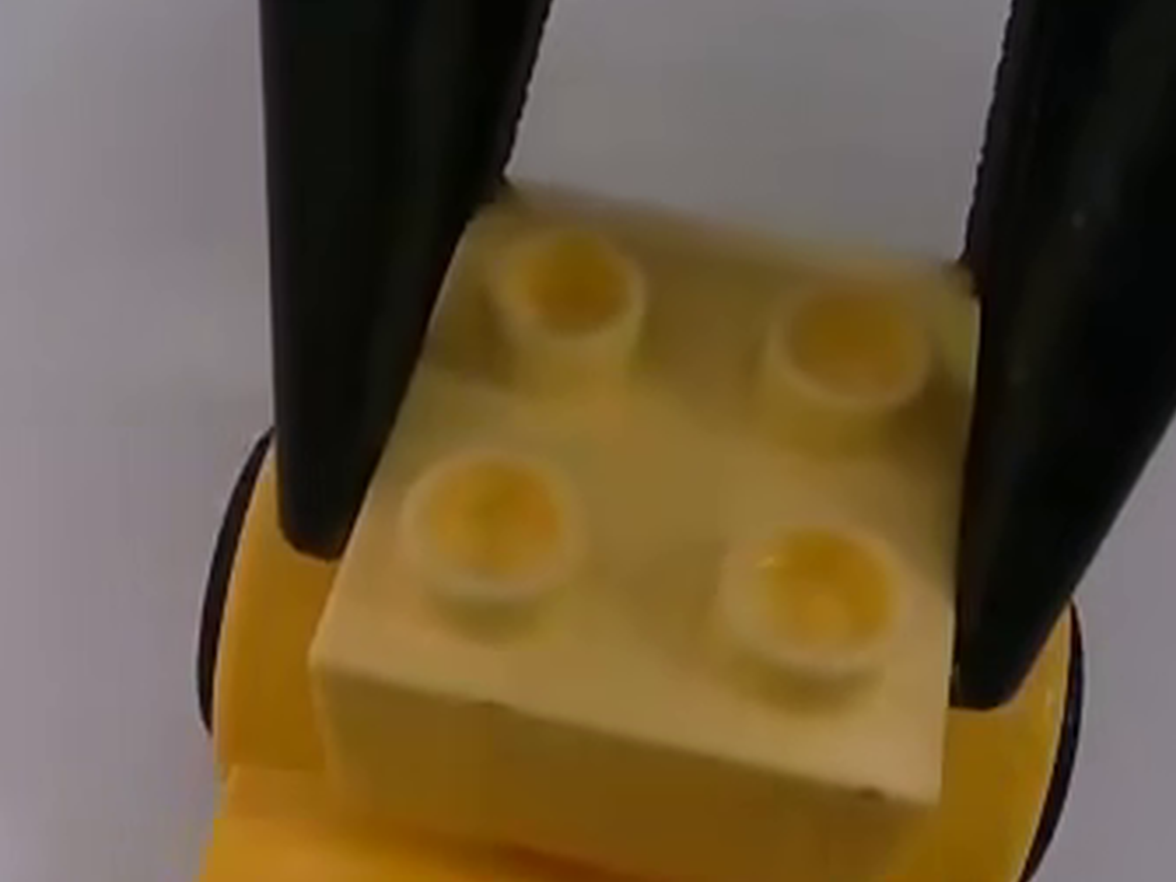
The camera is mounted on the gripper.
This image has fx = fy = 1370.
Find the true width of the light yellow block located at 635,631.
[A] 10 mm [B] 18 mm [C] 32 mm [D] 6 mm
C
